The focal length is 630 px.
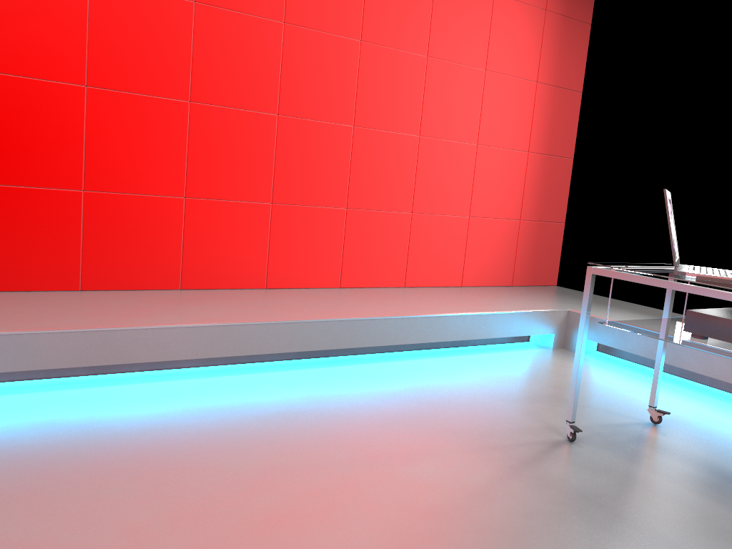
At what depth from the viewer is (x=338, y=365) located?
10.4ft

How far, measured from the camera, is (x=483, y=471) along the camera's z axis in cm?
210

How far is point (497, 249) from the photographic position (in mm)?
4640

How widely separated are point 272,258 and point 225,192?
47 centimetres

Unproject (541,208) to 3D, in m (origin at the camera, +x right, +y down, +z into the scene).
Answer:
(1.33, -0.50, 4.81)

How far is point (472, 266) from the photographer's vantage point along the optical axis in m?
4.54

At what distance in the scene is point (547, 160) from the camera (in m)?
4.76

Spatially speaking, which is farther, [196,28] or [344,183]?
[344,183]

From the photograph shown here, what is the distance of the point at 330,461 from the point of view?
207 cm

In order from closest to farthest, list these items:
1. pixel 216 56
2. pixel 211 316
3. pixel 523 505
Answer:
pixel 523 505, pixel 211 316, pixel 216 56

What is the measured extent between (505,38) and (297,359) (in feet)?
8.83

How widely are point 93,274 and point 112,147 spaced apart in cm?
64

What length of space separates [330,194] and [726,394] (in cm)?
242

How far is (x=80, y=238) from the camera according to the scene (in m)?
3.14

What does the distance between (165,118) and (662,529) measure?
2823 millimetres

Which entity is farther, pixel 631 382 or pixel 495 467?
pixel 631 382

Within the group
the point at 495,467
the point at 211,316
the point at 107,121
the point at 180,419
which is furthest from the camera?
the point at 107,121

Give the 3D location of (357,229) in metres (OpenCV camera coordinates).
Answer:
(-0.06, -0.28, 3.98)

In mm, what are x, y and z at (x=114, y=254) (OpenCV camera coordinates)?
(-1283, -100, 3238)

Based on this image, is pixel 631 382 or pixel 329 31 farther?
pixel 329 31

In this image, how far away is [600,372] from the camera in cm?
350

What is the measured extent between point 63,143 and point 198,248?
0.84m

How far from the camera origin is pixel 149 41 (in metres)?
3.16
